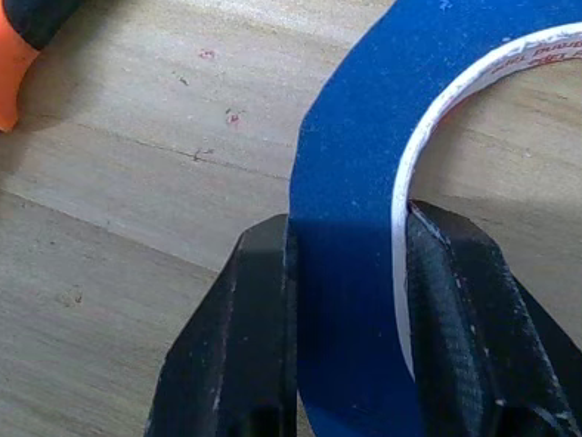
**Question:** Looking at this photo, is pixel (386, 265) farther from the camera than pixel (479, 315)? Write 1 for yes and 0 for no.
**Answer:** 1

**Question:** depth of pixel (127, 138)
Measure in m.
**Answer:** Estimated at 0.112 meters.

**Question:** Camera distance of pixel (336, 46), in m?
**Answer:** It's about 0.110 meters away.

**Question:** Would you say pixel (494, 171) sits under 0.05 meters away from the camera? Write 1 for yes and 0 for no.
**Answer:** 0

